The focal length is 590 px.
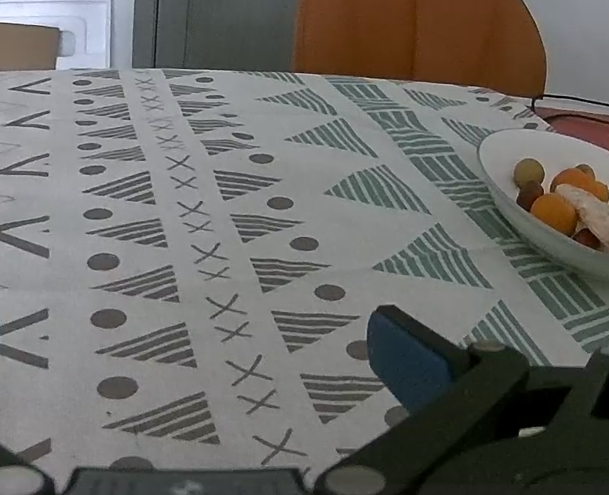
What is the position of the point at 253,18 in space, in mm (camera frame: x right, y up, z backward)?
(-148, 722, -1745)

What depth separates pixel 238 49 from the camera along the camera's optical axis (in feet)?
5.858

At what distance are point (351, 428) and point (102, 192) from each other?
0.228 m

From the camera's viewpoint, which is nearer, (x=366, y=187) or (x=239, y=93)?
(x=366, y=187)

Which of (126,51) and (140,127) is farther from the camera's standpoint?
(126,51)

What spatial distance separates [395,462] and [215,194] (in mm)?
347

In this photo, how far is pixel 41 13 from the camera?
1.519 metres

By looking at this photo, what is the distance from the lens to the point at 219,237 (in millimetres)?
363

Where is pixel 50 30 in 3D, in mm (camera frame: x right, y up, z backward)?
(-744, 643, -1529)

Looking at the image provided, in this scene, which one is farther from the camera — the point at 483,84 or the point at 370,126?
the point at 483,84

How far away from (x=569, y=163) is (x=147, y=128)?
0.382 m

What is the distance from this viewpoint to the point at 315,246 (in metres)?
0.373

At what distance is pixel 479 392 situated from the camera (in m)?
0.087

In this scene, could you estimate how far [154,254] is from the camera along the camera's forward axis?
33.8 centimetres

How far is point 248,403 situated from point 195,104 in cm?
33.7

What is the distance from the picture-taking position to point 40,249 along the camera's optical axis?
0.317 meters

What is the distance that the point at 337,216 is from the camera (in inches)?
15.95
